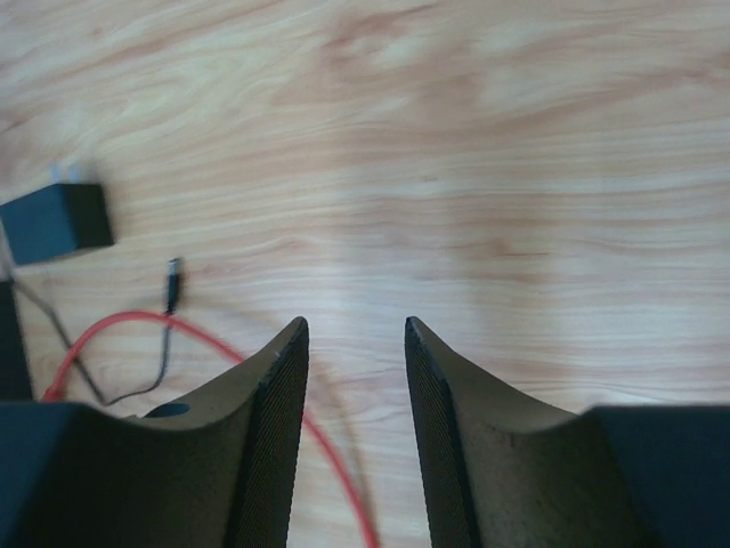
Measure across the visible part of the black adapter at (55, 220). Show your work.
Physical size ≈ 4.4 cm
Endpoints: (48, 186), (63, 255)
Size in pixels = √((63 − 48)² + (255 − 186)²) = 71 px
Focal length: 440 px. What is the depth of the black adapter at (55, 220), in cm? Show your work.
Depth = focal length × physical size / size in pixels = 440 × 4.4 / 71 = 27.3 cm
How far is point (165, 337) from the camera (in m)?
0.294
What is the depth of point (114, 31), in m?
0.280
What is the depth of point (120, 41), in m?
0.279
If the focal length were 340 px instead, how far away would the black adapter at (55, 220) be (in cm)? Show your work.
Depth = focal length × physical size / size in pixels = 340 × 4.4 / 71 = 21.1 cm
